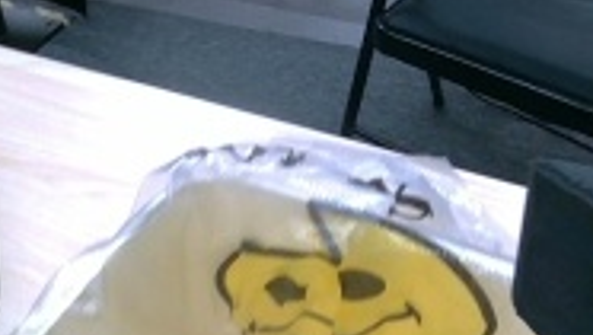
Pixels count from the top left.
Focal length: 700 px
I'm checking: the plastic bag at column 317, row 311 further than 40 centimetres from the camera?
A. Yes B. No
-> B
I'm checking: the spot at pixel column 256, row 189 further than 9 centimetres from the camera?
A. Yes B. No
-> A
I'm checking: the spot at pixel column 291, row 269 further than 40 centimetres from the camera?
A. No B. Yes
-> A
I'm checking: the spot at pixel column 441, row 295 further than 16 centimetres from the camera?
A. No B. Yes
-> B
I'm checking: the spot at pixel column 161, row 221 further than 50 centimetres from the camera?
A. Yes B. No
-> B
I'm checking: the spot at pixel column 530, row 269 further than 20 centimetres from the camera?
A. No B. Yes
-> A
